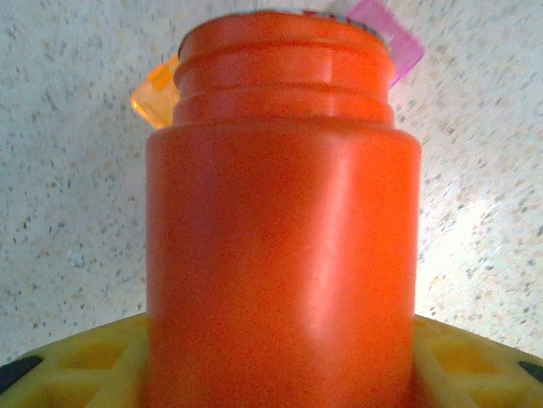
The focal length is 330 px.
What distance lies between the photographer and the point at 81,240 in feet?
0.562

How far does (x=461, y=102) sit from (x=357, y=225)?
6.37 inches

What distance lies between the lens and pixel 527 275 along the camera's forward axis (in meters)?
0.175

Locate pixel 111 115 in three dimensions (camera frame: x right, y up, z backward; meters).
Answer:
(-0.084, 0.046, -0.172)

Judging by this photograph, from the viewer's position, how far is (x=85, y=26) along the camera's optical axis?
0.172 metres

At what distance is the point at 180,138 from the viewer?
0.053 metres

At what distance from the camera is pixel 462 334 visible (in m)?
0.069

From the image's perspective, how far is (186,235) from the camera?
0.173 feet

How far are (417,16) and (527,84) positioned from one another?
0.226ft

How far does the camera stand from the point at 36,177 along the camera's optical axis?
17.1 centimetres

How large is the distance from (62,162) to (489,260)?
0.232m

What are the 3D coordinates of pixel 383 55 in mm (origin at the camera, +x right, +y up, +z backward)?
(21, 28, -62)

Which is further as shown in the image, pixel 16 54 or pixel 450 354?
pixel 16 54

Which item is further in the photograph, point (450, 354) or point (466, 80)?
point (466, 80)

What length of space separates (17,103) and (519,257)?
278mm

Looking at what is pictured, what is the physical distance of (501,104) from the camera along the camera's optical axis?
0.573ft

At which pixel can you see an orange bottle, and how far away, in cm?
[280,238], 5.0 cm
